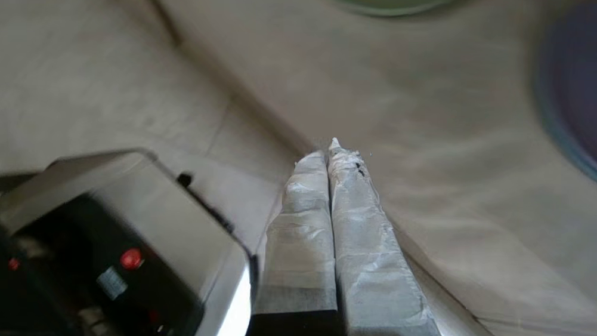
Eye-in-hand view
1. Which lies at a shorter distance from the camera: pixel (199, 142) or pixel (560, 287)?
Pixel (560, 287).
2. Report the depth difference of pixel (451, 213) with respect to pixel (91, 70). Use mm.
-527 mm.
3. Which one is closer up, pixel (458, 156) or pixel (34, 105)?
Pixel (458, 156).
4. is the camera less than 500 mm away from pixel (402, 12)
Yes.
